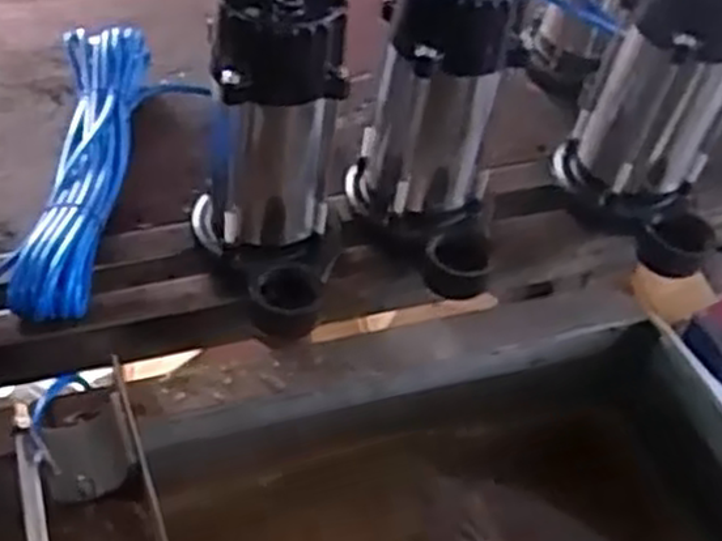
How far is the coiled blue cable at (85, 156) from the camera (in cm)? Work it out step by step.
Opposite edges: (115, 27), (44, 322)
Physical span ≈ 26.2 cm
Span in pixels = √((115 − 44)² + (322 − 27)²) = 303 px
Focal length ≈ 940 px
Depth = focal length × physical span ÷ span in pixels = 940 × 26.2 ÷ 303 = 81.3 cm
